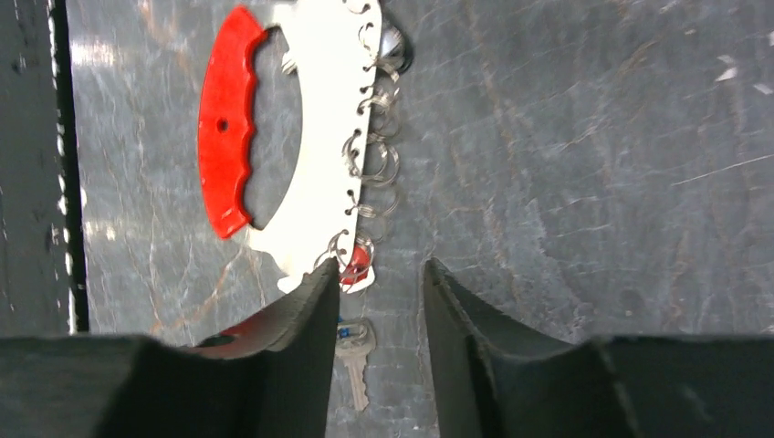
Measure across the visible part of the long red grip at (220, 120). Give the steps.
Physical span ~ 2.9 cm
Edges: (199, 119), (253, 124)
Apparent span = sqrt((253 - 199)**2 + (124 - 119)**2) = 54 px
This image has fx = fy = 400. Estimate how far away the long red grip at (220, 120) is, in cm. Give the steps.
Depth = focal length * physical span / apparent span = 400 * 2.9 / 54 = 21.5 cm
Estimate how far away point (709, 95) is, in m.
0.184
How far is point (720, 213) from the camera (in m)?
0.190
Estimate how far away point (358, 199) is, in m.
0.200
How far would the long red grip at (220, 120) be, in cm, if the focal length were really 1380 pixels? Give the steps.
Depth = focal length * physical span / apparent span = 1380 * 2.9 / 54 = 74.1 cm
